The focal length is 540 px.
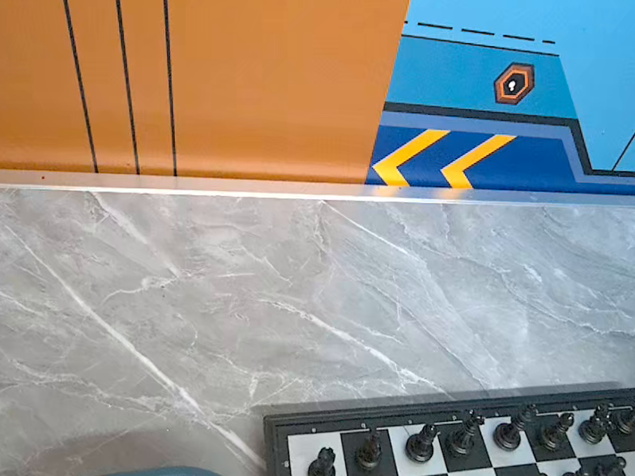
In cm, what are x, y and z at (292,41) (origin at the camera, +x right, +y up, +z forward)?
(-1.9, 16.0, 49.9)

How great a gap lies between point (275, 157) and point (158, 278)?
187 millimetres

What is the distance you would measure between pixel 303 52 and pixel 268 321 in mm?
232

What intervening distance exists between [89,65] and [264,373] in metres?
0.288

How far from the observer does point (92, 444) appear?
356 mm

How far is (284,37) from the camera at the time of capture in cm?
49.7

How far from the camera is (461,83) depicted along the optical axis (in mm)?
550

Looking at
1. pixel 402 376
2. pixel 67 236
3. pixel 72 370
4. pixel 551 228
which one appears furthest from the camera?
pixel 551 228

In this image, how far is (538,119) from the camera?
59.1 centimetres

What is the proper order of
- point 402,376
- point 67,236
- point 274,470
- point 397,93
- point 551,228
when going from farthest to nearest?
point 551,228, point 397,93, point 67,236, point 402,376, point 274,470

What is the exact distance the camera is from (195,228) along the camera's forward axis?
1.648 ft

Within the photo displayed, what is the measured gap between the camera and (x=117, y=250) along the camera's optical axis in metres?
0.472

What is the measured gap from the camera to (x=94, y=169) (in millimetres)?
558

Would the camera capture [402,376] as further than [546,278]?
No

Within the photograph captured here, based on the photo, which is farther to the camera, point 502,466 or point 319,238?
point 319,238

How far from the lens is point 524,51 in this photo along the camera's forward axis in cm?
53.4

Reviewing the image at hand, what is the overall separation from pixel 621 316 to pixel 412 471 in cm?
30.1

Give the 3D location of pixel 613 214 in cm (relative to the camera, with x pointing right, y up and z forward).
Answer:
(36.0, 2.7, 62.4)

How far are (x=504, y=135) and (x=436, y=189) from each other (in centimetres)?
9.6

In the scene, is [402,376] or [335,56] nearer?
[402,376]

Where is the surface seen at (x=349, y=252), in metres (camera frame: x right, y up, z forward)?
(0.031, -0.015, 0.511)

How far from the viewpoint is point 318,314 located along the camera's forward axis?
45.6cm

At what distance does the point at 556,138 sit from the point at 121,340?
0.503m
